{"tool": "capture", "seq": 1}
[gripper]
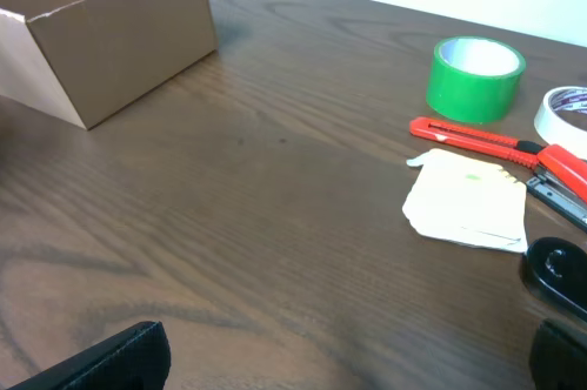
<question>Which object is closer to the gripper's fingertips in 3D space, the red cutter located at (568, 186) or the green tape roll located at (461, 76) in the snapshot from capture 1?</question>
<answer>the red cutter</answer>
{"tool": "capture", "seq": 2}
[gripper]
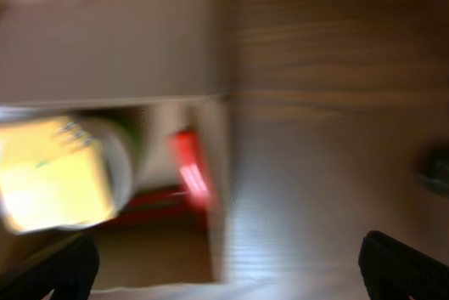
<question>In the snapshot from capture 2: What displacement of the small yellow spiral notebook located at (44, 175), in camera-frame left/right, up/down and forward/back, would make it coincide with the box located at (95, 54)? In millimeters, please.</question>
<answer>right: 27 millimeters, then up: 89 millimeters, then forward: 17 millimeters</answer>
